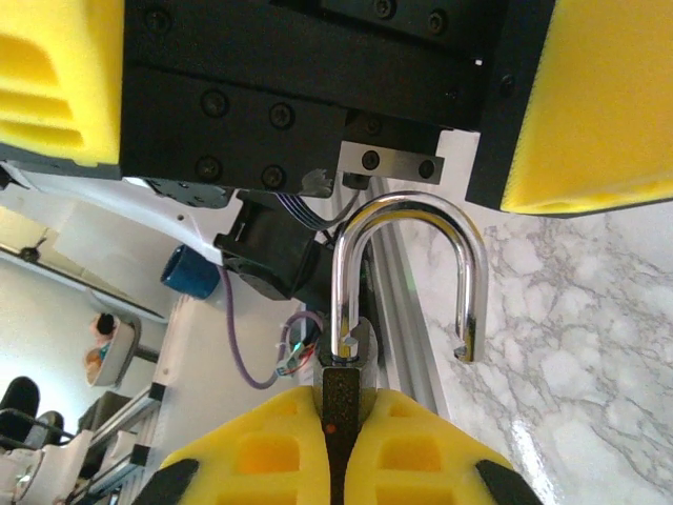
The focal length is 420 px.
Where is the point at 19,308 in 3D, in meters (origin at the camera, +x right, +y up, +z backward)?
(-2.030, -0.338, -2.626)

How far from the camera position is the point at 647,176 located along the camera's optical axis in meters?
0.075

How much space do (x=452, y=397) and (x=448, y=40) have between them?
25.1cm

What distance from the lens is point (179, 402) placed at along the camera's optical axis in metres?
0.673

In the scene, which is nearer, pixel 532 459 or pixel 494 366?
pixel 532 459

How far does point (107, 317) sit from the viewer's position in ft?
5.847

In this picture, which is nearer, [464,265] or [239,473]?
[239,473]

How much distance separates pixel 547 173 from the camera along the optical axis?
0.095 m

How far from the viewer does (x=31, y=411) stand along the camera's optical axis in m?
1.372

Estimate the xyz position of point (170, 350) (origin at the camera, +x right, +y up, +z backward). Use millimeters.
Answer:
(-332, -191, -828)

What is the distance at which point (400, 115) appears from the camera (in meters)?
0.111

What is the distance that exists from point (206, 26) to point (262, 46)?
12 millimetres

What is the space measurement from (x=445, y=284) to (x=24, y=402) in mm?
1578

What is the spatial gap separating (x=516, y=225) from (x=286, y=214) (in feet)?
0.628

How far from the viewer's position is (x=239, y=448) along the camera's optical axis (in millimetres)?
68

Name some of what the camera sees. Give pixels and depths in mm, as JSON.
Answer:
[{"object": "padlock", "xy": [339, 405], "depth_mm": 79}, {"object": "shackle", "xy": [463, 263], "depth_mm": 93}]

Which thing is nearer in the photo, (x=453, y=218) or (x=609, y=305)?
(x=453, y=218)

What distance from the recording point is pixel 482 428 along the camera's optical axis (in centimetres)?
26.7
